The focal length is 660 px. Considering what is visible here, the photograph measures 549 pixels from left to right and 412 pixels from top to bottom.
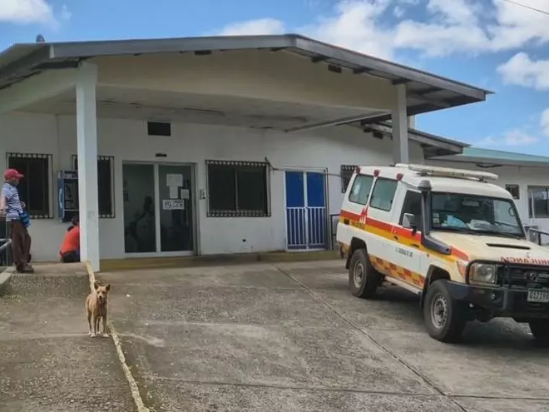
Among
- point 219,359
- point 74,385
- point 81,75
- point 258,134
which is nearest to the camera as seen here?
point 74,385

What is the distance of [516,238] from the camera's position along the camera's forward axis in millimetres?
8899

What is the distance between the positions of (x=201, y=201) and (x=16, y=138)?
4.18 metres

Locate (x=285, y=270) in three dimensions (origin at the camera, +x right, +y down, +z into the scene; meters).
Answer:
(0.22, 1.26, 12.97)

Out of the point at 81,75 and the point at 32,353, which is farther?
the point at 81,75

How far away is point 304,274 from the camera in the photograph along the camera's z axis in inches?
491

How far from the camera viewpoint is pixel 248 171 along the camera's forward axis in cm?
1600

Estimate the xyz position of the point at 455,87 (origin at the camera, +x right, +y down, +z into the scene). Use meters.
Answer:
(3.73, -2.43, 13.44)

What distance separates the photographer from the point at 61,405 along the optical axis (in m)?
4.88

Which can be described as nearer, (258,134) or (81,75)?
(81,75)

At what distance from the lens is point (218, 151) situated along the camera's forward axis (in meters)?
15.5

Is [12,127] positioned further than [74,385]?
Yes

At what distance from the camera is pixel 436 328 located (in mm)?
8166

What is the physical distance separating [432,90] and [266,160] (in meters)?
4.35

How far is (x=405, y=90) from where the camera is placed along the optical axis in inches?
564

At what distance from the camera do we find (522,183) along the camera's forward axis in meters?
21.2

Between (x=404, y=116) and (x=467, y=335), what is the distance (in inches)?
267

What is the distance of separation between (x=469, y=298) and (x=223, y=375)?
10.2ft

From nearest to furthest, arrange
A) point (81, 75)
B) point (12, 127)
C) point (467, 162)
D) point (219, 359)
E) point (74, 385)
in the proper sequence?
1. point (74, 385)
2. point (219, 359)
3. point (81, 75)
4. point (12, 127)
5. point (467, 162)

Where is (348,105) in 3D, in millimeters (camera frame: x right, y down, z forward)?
(1558, -2105, 13707)

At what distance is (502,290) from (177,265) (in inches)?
304

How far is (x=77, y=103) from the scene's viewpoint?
425 inches

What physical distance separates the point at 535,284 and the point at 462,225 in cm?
139
